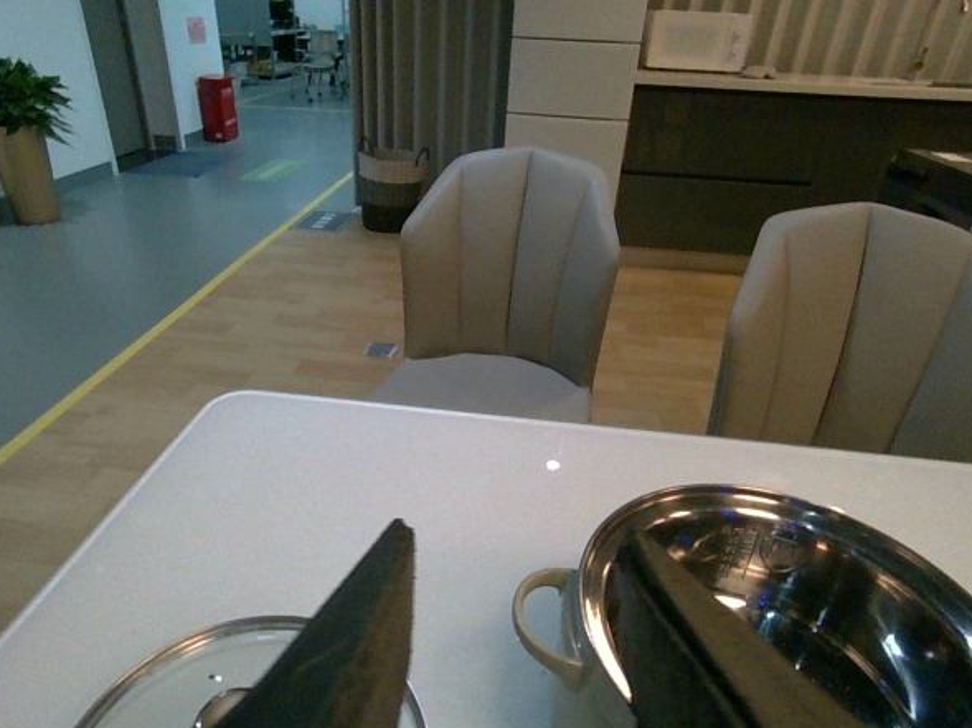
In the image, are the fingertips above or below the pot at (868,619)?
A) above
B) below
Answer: A
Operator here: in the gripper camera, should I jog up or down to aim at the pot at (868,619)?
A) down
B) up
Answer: A
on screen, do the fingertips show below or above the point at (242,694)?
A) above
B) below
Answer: A
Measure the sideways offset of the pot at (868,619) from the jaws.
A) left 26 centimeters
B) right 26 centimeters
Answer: B
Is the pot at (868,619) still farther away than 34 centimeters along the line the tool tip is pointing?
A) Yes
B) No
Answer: B
